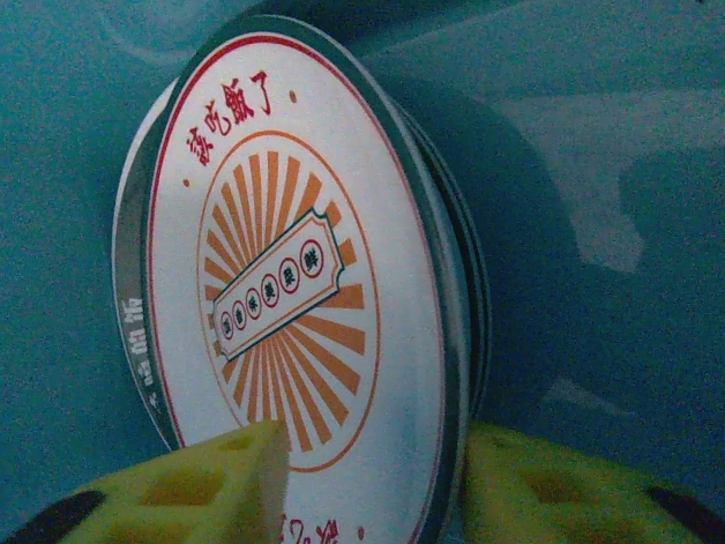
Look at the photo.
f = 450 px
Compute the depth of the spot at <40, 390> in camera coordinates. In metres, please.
0.193
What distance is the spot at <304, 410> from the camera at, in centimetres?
11.5
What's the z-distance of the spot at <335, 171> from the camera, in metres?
0.093
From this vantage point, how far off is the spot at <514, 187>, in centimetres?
13.4
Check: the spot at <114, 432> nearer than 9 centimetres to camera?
nope
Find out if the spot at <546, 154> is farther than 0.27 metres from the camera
nope
